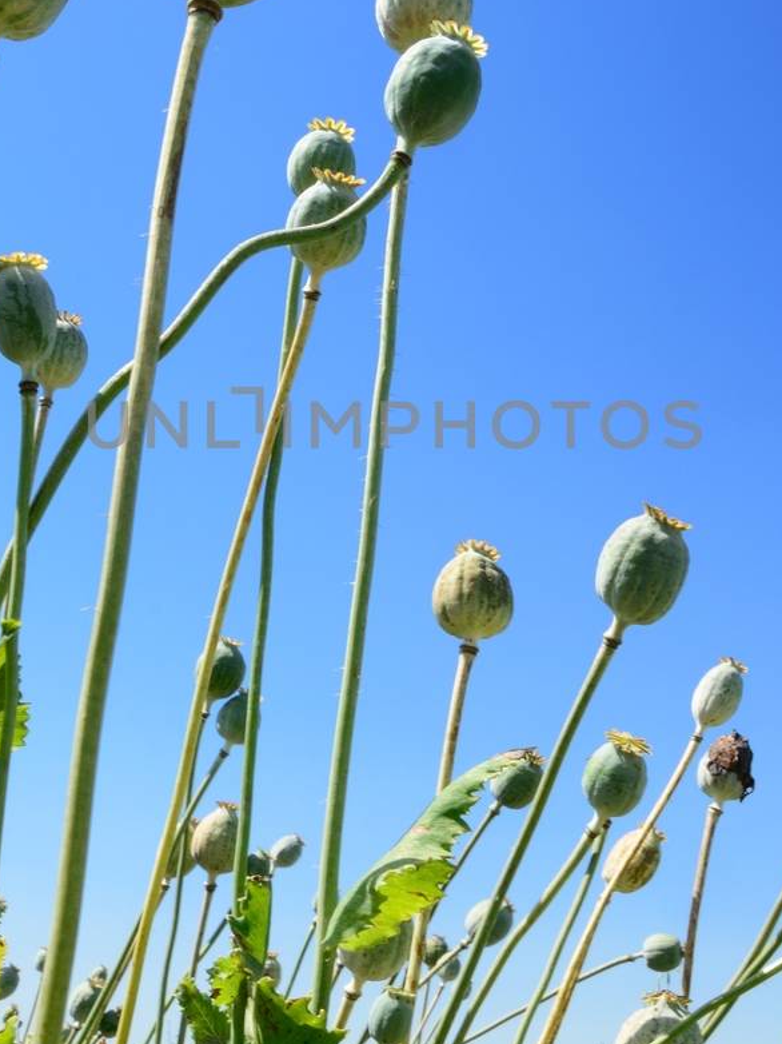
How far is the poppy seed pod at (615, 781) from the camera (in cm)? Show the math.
Edge pixels: (611, 731), (611, 821)
Real size ~ 4.8 cm
Size in pixels = 821 - 731 = 90 px
Focal length ~ 1480 px
Depth = focal length * real size / size in pixels = 1480 * 4.8 / 90 = 78.9 cm
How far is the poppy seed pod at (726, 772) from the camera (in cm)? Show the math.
Edge pixels: (726, 733), (726, 803)
Real size ~ 4.1 cm
Size in pixels = 803 - 733 = 70 px
Depth = focal length * real size / size in pixels = 1480 * 4.1 / 70 = 86.7 cm
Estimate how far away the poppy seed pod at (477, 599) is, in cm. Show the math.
Edge pixels: (474, 539), (474, 646)
Real size ~ 5.2 cm
Size in pixels = 646 - 539 = 107 px
Depth = focal length * real size / size in pixels = 1480 * 5.2 / 107 = 71.9 cm
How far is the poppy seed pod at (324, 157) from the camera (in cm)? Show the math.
Edge pixels: (351, 126), (293, 195)
Real size ~ 4.2 cm
Size in pixels = sqrt((351 - 293)**2 + (195 - 126)**2) = 90 px
Depth = focal length * real size / size in pixels = 1480 * 4.2 / 90 = 69.1 cm
